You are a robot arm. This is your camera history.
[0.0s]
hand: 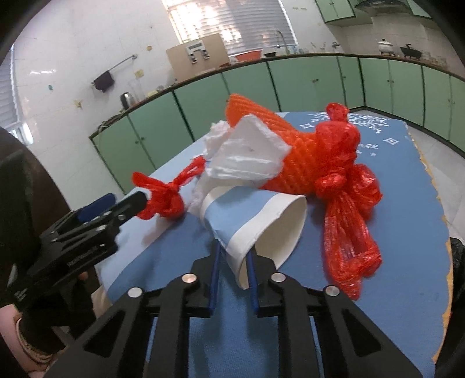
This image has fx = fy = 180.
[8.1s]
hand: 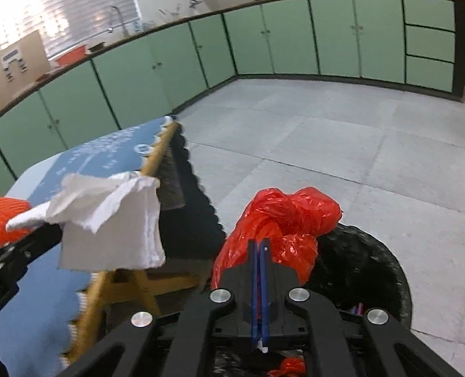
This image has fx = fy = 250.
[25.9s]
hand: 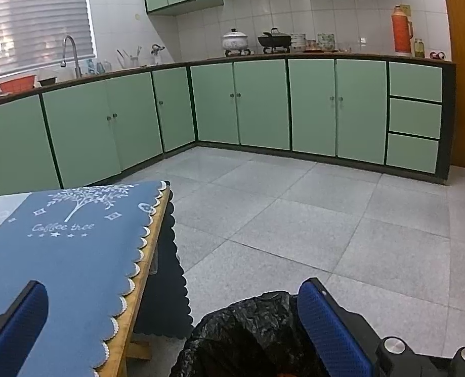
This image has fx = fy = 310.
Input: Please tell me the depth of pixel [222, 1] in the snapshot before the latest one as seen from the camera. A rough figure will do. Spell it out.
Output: Two hundred fifty centimetres
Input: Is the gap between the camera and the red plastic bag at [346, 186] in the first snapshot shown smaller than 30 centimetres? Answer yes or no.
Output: Yes
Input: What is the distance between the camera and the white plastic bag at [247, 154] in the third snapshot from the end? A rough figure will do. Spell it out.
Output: Fourteen centimetres
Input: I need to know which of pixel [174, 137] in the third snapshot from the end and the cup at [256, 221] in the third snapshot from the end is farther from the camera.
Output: Pixel [174, 137] in the third snapshot from the end
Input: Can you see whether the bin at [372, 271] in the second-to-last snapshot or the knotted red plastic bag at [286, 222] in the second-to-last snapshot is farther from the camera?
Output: The bin
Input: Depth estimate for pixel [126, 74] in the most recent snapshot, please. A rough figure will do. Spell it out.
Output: Two hundred nine centimetres
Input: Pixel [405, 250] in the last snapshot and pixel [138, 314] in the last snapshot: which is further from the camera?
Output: Pixel [405, 250] in the last snapshot
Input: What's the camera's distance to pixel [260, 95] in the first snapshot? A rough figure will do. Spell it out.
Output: One hundred forty-four centimetres
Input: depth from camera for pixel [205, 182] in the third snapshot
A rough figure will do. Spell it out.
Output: Two hundred four centimetres
